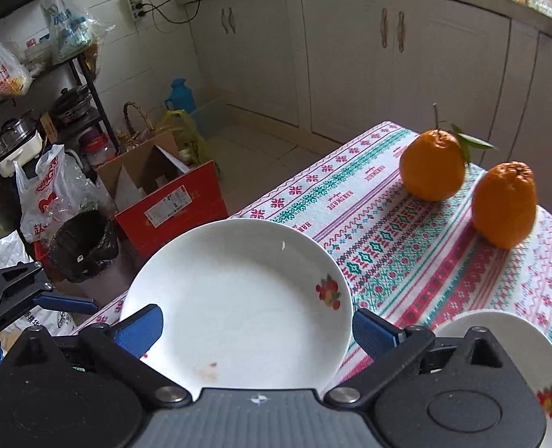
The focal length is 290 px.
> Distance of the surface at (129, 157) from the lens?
91.0cm
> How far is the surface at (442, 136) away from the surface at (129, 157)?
94.2cm
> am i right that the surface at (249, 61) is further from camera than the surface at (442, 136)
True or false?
true
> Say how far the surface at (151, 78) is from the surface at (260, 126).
70.3cm
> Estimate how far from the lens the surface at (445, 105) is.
78.2cm
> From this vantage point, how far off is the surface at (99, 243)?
72.8cm
